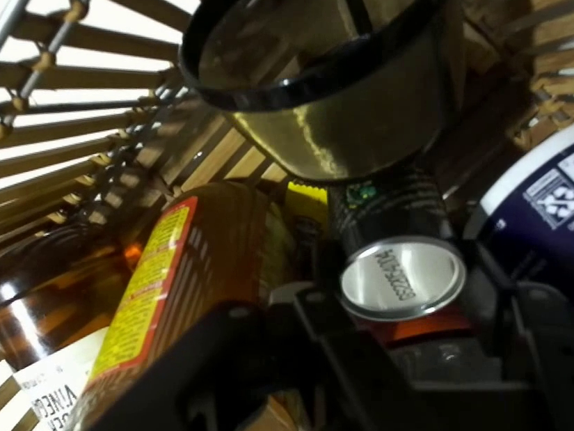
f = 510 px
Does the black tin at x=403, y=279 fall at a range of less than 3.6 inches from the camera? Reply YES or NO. NO
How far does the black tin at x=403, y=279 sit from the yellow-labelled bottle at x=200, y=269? It's about 3.0 inches.
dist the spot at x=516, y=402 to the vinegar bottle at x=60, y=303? I'd say 7.5 inches.
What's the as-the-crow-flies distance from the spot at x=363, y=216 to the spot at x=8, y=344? About 6.6 inches.
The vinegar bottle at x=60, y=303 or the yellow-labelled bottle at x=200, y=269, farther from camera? The vinegar bottle, I'd say.
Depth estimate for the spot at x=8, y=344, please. The camera is 8.9 inches from the spot at x=8, y=344.
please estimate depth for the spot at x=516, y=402 3.6 inches or so.
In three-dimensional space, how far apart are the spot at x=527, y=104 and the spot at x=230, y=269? Approximately 5.9 inches.
